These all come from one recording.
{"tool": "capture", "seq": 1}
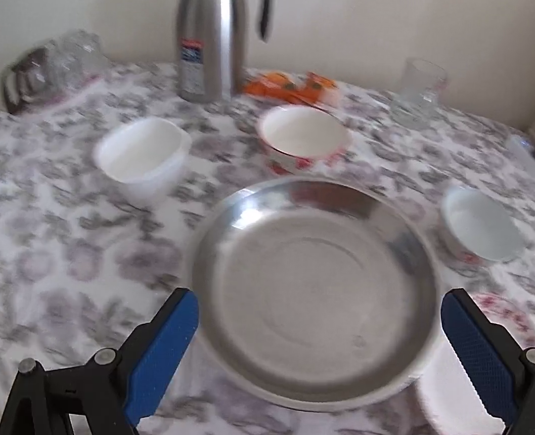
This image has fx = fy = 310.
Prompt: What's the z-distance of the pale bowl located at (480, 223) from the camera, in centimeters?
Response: 33.2 cm

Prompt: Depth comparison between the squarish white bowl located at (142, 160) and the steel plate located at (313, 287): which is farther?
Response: the squarish white bowl

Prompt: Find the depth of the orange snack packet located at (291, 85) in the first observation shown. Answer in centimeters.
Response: 49.4 cm

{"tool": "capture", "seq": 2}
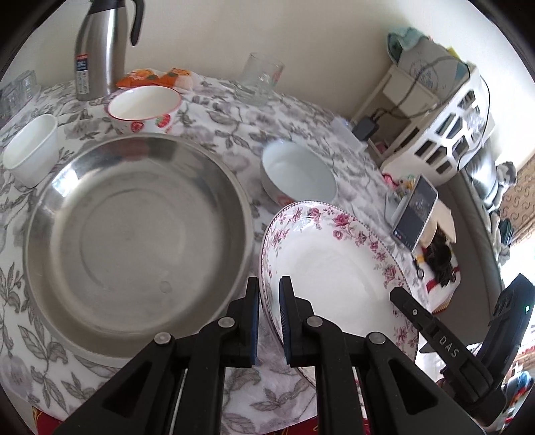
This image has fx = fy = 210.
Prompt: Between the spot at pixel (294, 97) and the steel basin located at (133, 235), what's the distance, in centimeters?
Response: 60.2 cm

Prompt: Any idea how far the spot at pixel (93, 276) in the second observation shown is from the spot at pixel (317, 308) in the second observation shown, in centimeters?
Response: 20.4 cm

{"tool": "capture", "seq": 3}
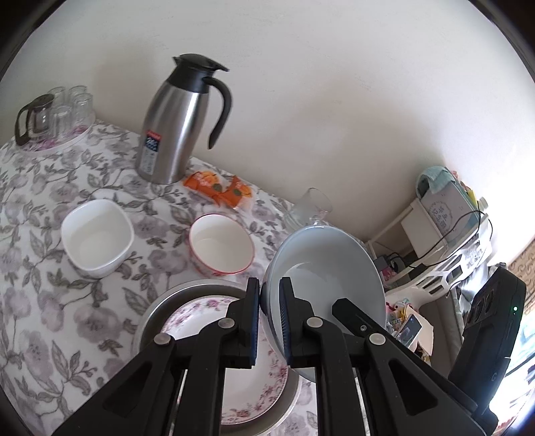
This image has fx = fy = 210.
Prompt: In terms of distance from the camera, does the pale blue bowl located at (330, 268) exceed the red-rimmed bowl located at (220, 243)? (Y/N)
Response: N

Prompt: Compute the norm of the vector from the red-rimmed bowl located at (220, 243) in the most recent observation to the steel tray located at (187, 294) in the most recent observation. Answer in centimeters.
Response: 15.5 cm

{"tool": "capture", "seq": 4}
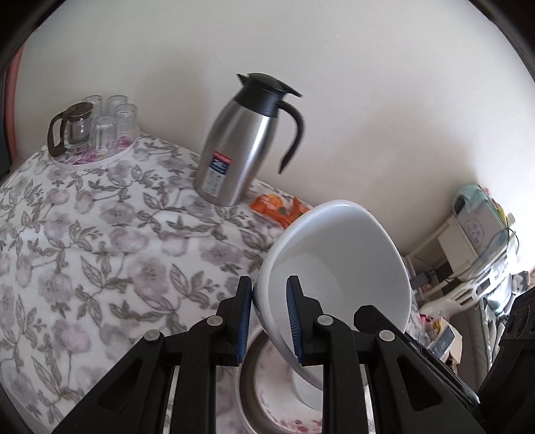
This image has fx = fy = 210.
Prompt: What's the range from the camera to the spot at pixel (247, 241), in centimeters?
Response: 39.1 cm

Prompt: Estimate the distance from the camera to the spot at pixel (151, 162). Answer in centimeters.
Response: 41.2 cm

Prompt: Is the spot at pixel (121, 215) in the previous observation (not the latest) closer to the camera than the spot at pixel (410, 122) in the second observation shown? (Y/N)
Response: Y

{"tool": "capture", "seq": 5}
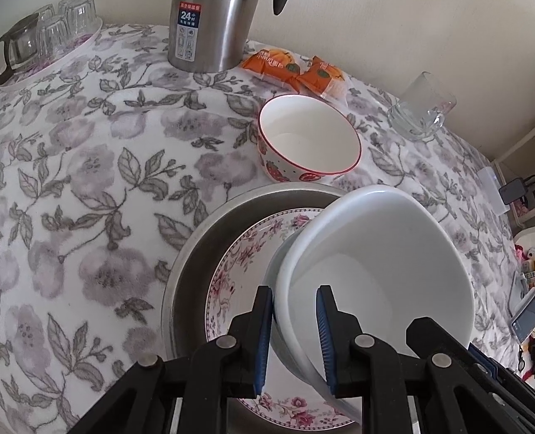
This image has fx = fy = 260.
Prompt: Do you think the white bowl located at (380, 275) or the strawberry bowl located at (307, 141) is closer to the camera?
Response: the white bowl

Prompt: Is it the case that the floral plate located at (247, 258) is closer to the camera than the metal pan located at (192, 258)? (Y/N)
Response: N

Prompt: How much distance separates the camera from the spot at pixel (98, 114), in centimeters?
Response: 26.1 cm

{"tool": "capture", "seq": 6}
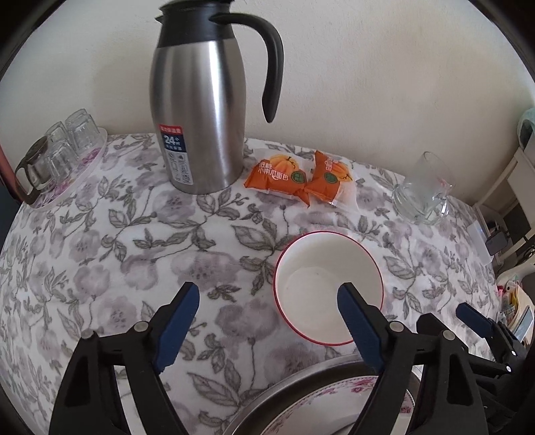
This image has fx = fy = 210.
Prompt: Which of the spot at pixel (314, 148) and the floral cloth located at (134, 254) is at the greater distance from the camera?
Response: the spot at pixel (314, 148)

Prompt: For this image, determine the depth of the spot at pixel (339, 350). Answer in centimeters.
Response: 19.6 cm

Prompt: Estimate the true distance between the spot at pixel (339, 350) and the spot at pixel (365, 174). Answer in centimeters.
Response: 31.3 cm

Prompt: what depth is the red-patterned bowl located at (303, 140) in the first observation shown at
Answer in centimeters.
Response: 43.1 cm

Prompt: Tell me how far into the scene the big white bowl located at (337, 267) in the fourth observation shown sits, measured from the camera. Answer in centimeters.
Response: 16.0 cm

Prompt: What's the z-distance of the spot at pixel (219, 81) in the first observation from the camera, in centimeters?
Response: 48.1 cm

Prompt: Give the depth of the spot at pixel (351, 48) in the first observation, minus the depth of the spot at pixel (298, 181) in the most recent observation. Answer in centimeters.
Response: 28.2 cm

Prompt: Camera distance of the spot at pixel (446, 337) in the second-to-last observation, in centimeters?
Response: 8.9 cm

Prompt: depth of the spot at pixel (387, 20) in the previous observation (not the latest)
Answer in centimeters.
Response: 33.9 cm

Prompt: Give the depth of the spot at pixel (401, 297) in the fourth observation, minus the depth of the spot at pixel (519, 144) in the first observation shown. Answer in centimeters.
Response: -33.9 cm

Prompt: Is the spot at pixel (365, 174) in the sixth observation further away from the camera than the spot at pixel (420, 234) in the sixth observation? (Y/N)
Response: Y

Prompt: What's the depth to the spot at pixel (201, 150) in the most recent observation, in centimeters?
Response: 22.8 cm

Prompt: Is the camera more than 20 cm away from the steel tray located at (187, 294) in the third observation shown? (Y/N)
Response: Y

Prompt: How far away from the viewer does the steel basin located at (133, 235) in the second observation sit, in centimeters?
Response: 16.7 cm

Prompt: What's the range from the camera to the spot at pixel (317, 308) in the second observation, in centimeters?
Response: 16.5 cm

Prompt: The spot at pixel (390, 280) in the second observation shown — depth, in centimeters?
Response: 19.4 cm

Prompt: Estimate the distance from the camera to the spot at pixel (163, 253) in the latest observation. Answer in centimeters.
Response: 23.2 cm

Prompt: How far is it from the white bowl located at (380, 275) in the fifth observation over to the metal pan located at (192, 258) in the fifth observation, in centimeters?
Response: 12.7 cm

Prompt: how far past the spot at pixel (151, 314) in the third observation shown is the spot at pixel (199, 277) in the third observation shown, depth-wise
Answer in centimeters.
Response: 12.6 cm

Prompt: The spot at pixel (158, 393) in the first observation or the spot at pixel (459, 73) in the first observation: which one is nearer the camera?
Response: the spot at pixel (158, 393) in the first observation

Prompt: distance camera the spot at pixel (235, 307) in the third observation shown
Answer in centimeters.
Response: 9.2 cm

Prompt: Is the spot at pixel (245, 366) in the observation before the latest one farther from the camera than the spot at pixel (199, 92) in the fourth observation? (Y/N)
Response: N

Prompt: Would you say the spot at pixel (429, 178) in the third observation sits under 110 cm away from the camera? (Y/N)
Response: Y

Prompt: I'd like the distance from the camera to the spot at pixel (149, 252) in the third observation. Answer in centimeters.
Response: 30.0 cm

